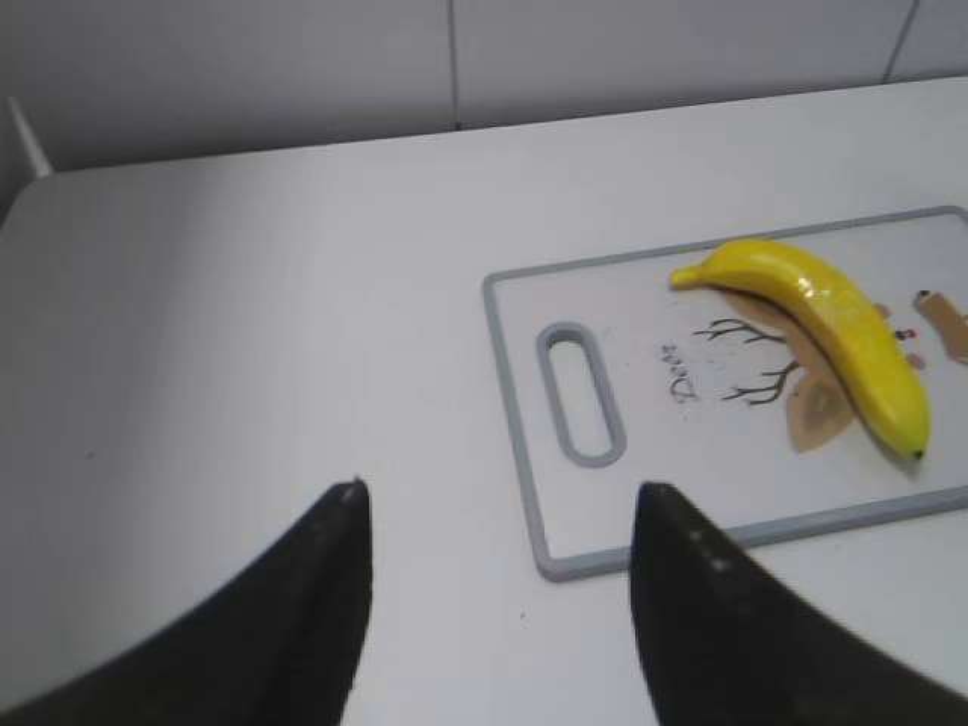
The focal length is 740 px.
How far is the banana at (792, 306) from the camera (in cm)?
45.0
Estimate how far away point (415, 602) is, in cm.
39.1
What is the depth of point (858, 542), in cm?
40.2
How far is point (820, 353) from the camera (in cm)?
47.5
